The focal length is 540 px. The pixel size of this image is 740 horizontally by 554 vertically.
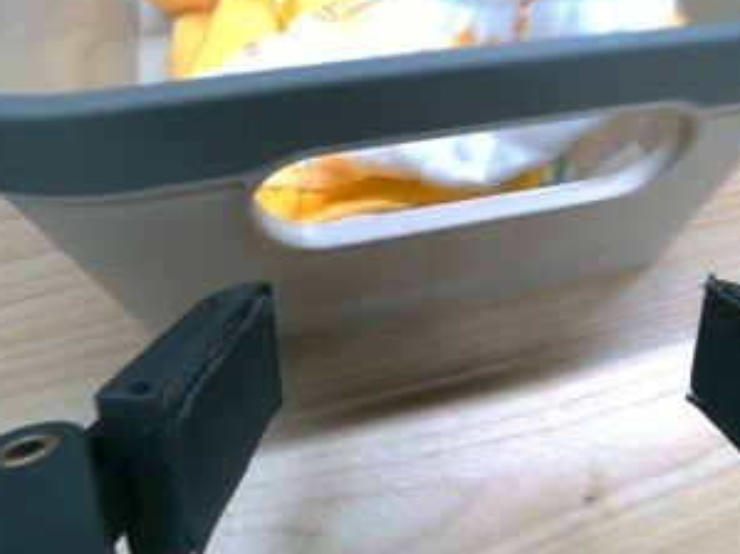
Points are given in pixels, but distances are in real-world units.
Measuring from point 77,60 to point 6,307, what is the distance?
0.07 meters

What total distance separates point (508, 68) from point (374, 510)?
0.10 m

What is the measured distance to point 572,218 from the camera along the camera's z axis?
0.12m

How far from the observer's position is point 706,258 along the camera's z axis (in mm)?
166

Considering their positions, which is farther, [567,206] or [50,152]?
[567,206]

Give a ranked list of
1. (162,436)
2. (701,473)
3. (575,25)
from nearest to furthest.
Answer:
(162,436) < (575,25) < (701,473)

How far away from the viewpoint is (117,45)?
199mm

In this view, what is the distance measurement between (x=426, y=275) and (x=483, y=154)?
3.2 centimetres

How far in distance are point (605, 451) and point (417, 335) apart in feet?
0.20

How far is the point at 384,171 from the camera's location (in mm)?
137

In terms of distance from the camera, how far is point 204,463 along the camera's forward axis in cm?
7.2

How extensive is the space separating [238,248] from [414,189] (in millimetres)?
51

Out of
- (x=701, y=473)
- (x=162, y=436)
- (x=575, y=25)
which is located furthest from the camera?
(x=701, y=473)

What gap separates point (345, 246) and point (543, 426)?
0.07 m

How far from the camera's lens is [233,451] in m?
0.08

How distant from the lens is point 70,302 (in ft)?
0.54

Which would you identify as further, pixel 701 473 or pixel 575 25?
pixel 701 473

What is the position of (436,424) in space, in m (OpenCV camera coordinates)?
(0.018, 0.039, 0.141)

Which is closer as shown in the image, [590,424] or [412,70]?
[412,70]

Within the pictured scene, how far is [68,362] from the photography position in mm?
155

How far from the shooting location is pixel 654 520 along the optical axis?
0.12 m

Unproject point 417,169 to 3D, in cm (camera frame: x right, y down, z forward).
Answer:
(1.2, -2.7, 13.3)

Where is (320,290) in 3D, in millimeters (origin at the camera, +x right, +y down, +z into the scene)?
(-11, 3, 129)
